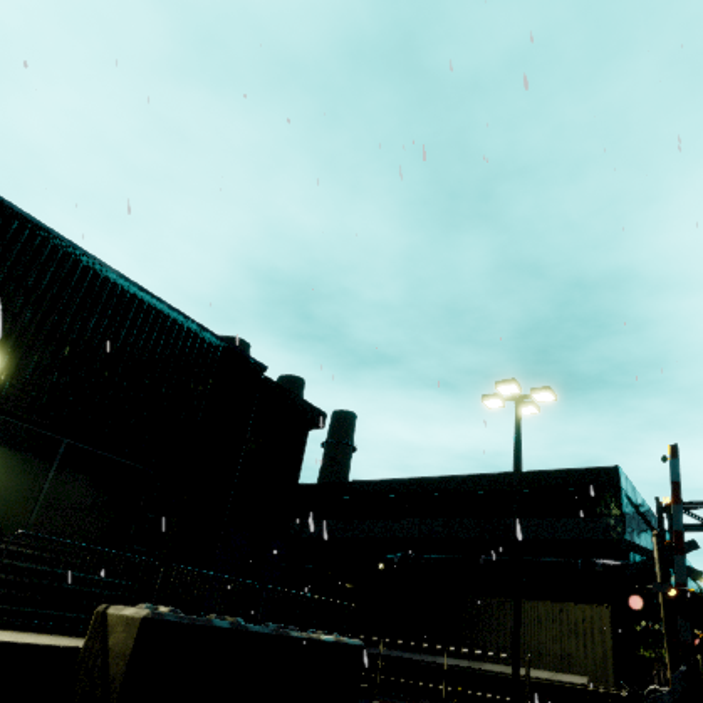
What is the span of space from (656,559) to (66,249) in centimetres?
1460

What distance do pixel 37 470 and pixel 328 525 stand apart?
1133 inches

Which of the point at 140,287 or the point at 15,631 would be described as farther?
the point at 140,287

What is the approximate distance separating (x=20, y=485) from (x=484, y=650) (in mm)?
19629

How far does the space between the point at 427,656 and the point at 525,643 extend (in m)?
4.35

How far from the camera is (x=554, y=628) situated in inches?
786

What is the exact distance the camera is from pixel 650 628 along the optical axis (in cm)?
2610

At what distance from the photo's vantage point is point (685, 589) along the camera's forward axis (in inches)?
484

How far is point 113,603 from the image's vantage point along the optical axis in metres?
8.07

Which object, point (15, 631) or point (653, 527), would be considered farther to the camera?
point (653, 527)

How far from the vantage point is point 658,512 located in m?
22.4

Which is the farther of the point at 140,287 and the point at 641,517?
the point at 641,517

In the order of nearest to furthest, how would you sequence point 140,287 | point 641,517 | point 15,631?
1. point 15,631
2. point 140,287
3. point 641,517

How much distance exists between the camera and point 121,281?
891 cm

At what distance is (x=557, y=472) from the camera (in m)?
27.1

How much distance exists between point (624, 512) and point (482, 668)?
10221 mm

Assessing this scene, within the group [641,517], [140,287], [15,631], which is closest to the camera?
[15,631]

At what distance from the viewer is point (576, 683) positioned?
60.8 ft

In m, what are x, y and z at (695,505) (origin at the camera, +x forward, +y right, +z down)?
(22.28, 15.04, 6.78)

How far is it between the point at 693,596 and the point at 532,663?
10.00m

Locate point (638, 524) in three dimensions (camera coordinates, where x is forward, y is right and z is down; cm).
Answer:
(2842, 1590, 960)

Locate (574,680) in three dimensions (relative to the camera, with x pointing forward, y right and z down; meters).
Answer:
(18.67, 8.09, 11.88)

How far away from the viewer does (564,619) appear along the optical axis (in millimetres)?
19912
